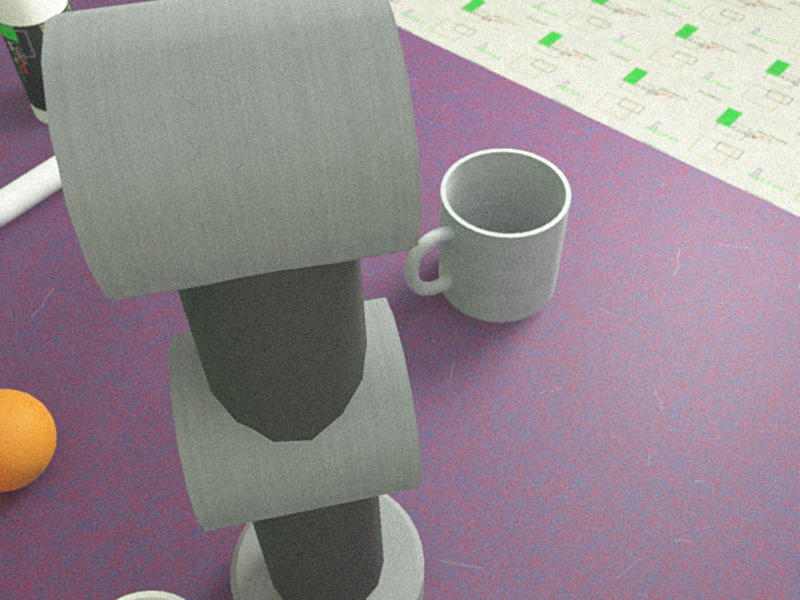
> What's the z-distance of pixel (x=61, y=112) from the camera? Reply in plain English.
Roughly 217mm from the viewpoint.
> Pixel (x=309, y=266) or the mug at (x=495, y=260), farther from camera? Reply in plain English.
The more distant is the mug at (x=495, y=260).
> Tell me which of pixel (x=433, y=179) and pixel (x=222, y=115) sits nearer to the lens. Reply in plain English.
Pixel (x=222, y=115) is in front.
